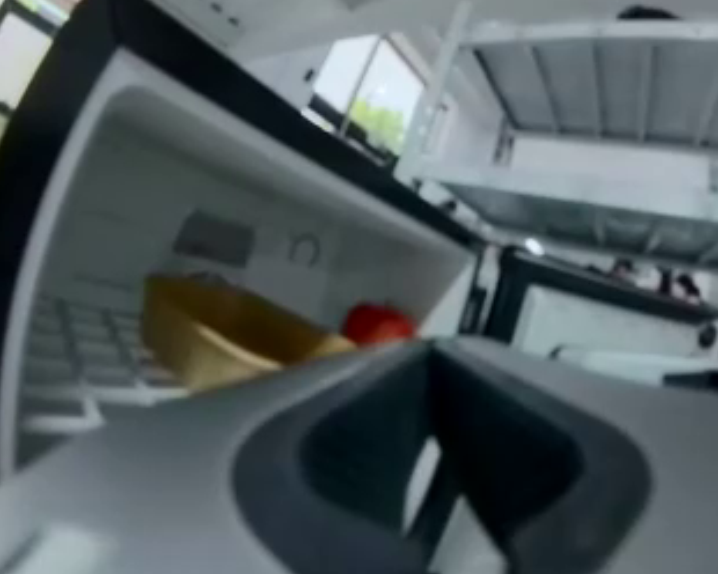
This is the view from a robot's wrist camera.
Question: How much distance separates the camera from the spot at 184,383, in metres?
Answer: Roughly 0.233 m from the viewpoint.

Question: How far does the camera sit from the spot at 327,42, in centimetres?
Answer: The spot at 327,42 sits about 240.5 cm away.

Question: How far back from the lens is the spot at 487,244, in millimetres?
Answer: Looks like 381 mm.

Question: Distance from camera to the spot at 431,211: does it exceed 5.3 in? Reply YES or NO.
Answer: YES

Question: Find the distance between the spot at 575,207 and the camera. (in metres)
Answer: Roughly 0.641 m.

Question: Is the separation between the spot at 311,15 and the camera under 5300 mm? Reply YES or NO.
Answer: YES

